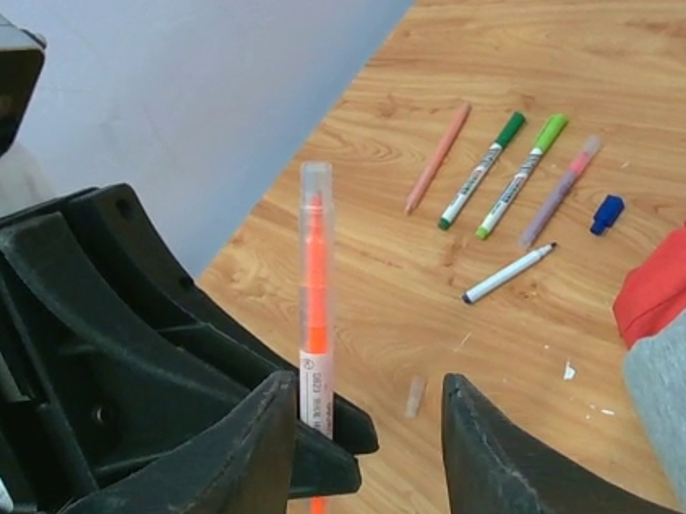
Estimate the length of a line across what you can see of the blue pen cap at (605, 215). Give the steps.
Physical span ≈ 3.6 cm
Edges: (593, 234), (618, 197)
Span in the image = √((618 - 593)² + (234 - 197)²) = 45 px
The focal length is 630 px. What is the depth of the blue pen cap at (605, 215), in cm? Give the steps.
Distance = focal length × physical span / span in the image = 630 × 3.6 / 45 = 50.4 cm
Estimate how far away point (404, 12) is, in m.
0.912
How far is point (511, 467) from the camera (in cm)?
9.0
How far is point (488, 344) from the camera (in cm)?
49.9
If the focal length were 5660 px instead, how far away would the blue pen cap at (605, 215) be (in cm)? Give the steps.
Distance = focal length × physical span / span in the image = 5660 × 3.6 / 45 = 452.8 cm
